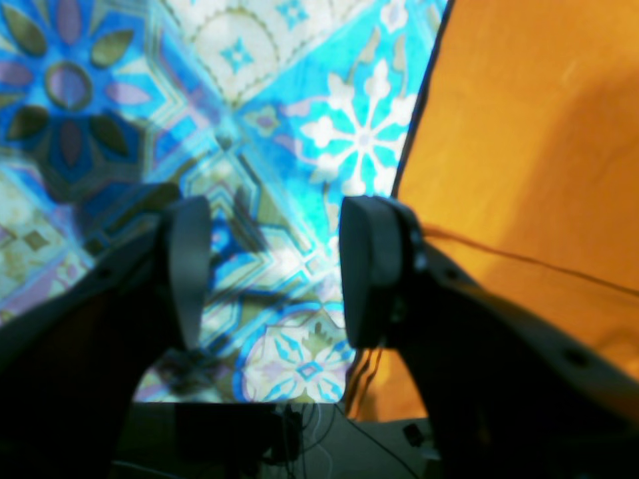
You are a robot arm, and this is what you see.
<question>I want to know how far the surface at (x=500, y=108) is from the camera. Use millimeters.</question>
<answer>182 millimeters.</answer>
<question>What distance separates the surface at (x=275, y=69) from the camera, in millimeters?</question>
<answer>151 millimeters.</answer>
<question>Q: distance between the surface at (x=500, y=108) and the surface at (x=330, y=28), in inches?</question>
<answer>3.6 inches.</answer>
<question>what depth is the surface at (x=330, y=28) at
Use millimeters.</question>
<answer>152 millimeters.</answer>
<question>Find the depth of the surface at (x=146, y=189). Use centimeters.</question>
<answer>15.2 centimeters.</answer>
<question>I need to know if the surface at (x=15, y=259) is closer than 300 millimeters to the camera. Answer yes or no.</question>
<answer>Yes.</answer>
